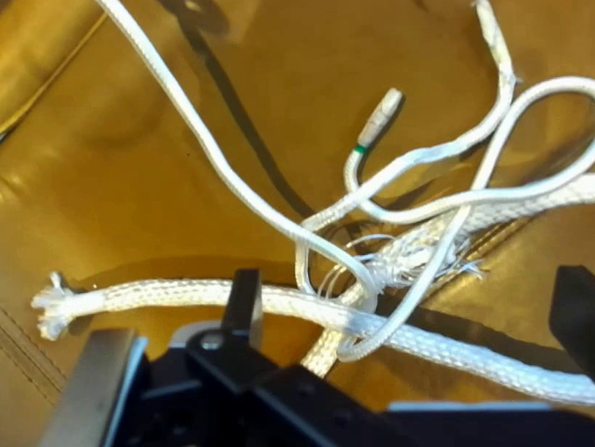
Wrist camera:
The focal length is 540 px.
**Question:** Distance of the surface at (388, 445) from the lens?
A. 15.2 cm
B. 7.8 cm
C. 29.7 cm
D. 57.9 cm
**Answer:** B. 7.8 cm

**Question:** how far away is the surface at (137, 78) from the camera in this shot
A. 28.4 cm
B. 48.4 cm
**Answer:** A. 28.4 cm

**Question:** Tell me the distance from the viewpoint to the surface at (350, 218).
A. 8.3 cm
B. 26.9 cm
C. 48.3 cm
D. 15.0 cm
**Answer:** B. 26.9 cm

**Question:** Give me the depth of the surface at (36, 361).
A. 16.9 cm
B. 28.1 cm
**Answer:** B. 28.1 cm

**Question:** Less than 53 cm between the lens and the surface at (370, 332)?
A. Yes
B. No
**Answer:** A. Yes

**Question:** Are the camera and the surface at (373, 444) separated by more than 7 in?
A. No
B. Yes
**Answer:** A. No

